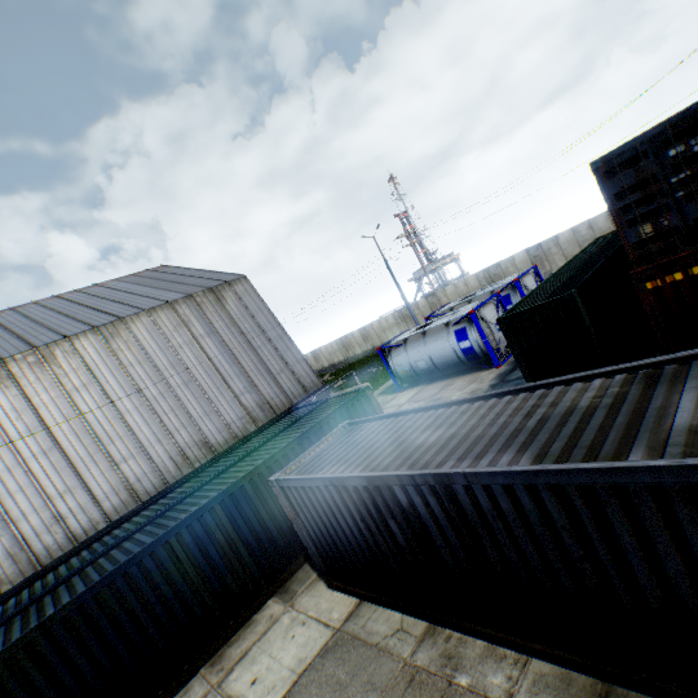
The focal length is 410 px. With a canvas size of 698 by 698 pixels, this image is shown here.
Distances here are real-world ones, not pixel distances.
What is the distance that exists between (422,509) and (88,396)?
21.4 meters

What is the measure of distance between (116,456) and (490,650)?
67.1 ft

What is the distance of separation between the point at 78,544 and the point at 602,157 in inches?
960

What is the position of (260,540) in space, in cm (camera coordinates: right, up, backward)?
(-230, -503, -1074)

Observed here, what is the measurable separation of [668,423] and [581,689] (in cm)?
355

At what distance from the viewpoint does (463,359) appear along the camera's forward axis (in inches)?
807

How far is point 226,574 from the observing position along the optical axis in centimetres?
1003

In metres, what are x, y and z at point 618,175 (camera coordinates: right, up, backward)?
(6.65, 4.26, -10.11)

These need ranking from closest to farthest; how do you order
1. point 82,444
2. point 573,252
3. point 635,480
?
1. point 635,480
2. point 82,444
3. point 573,252

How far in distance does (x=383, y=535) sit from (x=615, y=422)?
167 inches

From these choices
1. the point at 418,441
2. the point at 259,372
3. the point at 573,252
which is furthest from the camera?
the point at 573,252

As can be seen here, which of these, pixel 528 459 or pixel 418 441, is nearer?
pixel 528 459

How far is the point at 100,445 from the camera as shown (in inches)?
825

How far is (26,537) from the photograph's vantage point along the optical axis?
59.4ft

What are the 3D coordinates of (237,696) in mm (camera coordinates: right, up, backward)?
(-2132, -6666, -7795)

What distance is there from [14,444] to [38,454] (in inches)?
41.3

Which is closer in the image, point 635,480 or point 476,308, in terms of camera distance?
point 635,480

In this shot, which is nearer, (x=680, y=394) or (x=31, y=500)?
(x=680, y=394)

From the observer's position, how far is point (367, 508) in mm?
7062

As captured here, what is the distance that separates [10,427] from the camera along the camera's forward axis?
19.7 metres

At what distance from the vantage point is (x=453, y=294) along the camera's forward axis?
38914 mm

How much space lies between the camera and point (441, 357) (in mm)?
21255

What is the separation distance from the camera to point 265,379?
2695 cm
